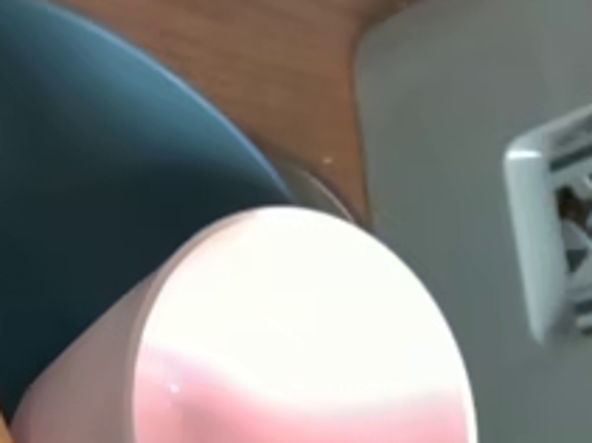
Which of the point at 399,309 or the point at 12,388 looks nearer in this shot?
the point at 399,309

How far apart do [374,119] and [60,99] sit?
0.445 ft

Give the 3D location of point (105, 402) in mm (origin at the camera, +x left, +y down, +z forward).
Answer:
(31, 29, 147)

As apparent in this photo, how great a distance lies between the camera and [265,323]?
0.604 ft

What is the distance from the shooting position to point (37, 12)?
19.7 centimetres

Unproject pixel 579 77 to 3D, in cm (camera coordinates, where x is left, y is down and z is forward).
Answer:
(-8.0, -4.1, 25.8)

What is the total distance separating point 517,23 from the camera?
0.276 m

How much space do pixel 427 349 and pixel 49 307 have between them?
0.097 m

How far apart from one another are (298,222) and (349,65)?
17.4 cm

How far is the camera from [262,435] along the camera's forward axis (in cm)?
19.9

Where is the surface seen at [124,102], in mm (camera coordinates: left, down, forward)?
(39, -27, 214)

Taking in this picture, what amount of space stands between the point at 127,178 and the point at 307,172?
3.46 inches

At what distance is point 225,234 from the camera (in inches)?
6.14

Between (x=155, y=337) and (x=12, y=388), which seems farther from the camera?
(x=12, y=388)

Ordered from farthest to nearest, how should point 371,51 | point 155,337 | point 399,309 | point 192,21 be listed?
point 371,51, point 192,21, point 399,309, point 155,337

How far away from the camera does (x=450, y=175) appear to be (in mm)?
292

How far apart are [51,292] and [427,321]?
0.097 metres

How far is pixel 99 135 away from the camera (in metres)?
0.219

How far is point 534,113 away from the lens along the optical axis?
0.270m

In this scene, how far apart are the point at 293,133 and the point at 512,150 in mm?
72

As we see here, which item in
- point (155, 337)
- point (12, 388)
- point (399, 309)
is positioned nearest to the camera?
point (155, 337)

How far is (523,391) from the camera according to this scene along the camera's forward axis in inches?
10.27

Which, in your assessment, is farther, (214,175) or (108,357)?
(214,175)
